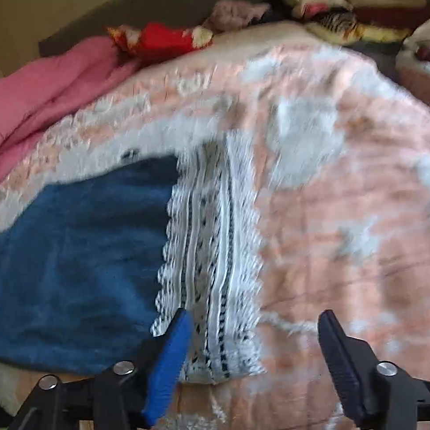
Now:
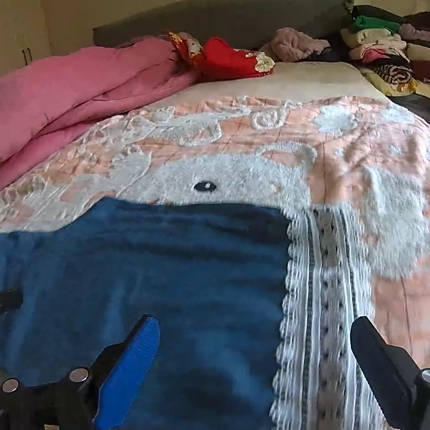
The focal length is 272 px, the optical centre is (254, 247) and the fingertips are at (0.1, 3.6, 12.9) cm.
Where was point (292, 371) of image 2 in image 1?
[171, 289]
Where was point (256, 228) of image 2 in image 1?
[156, 172]
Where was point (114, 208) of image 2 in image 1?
[52, 192]
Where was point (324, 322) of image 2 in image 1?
[200, 238]
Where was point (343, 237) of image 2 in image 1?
[224, 156]
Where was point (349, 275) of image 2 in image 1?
[227, 187]
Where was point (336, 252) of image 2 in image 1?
[215, 170]
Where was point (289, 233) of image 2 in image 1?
[178, 168]
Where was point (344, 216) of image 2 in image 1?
[229, 139]
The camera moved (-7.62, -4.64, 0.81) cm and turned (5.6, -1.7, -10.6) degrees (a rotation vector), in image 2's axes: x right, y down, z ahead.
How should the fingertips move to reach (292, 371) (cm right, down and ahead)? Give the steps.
In image 1: (171, 289)
Lens distortion: large, but it mostly cancels out here
With the camera's turn undone = (171, 289) rotated by (-5.6, 1.7, 10.6) degrees = (170, 301)
Disparity in x = 170 - 292 = -122 px
Pixels from centre = 170 - 254 = -84 px
Depth = (focal length · move right - pixels from centre · move ahead) / disparity = (272 · (-7.62) - (-84) · 0.81) / (-122) = (-2072.64 - (-68.04)) / (-122) = -2004.6 / (-122) = 16.4 cm
Right of the camera ≈ 2.5 cm
Down from the camera ≈ 8.1 cm
From the fingertips = (right, down, depth) - fingertips = (2.5, 8.1, 16.4) - (0.1, 3.6, 12.9) = (2.4, 4.5, 3.5) cm
Between the fingers? no
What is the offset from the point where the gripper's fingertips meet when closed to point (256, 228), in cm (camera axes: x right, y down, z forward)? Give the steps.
In image 1: (156, 172)
Lens distortion: too large to triangulate
Depth ≈ 24.1 cm
Right of the camera = (x - centre x) · depth / focal length = (256 - 254) · 24.1 / 272 = 0.2 cm
Down from the camera = (y - centre y) · depth / focal length = (228 - 247) · 24.1 / 272 = -1.7 cm
From the fingertips = (right, down, depth) - fingertips = (0.2, -1.7, 24.1) - (0.1, 3.6, 12.9) = (0.1, -5.3, 11.2) cm
Between the fingers? no
